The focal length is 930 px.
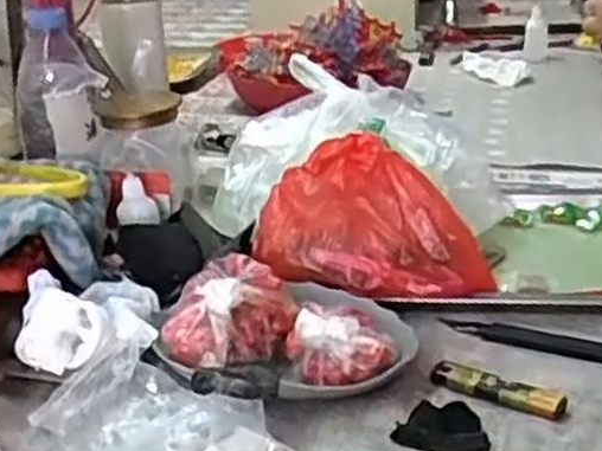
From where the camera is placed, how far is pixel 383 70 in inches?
44.50

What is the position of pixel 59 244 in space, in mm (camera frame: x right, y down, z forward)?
(-161, 13, 609)

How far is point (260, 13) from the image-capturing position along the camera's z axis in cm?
174.3

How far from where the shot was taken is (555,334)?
61.8cm

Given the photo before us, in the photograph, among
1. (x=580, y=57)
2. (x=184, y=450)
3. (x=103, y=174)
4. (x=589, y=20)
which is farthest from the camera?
(x=580, y=57)

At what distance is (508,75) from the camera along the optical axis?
128.4 cm

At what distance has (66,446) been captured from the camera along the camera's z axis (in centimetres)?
51.0

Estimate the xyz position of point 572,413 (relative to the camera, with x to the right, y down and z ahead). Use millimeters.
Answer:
(156, 108, 542)

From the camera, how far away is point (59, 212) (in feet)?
1.949

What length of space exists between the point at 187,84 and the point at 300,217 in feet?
2.273

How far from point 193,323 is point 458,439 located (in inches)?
6.81

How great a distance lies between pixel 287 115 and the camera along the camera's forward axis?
0.820 meters

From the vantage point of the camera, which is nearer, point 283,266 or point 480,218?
point 283,266

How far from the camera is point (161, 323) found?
0.600m

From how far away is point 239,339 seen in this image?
0.570m

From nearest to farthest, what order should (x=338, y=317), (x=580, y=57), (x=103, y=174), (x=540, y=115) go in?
1. (x=338, y=317)
2. (x=103, y=174)
3. (x=540, y=115)
4. (x=580, y=57)

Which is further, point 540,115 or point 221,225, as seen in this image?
point 540,115

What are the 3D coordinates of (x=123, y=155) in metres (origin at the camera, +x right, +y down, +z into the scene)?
(-0.139, -0.055, 0.720)

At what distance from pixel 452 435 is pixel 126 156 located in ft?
1.135

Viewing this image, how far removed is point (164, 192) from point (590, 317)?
330mm

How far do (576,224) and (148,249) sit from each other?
36.5 cm

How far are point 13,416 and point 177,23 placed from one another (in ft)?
4.647

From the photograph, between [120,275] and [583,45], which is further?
[583,45]
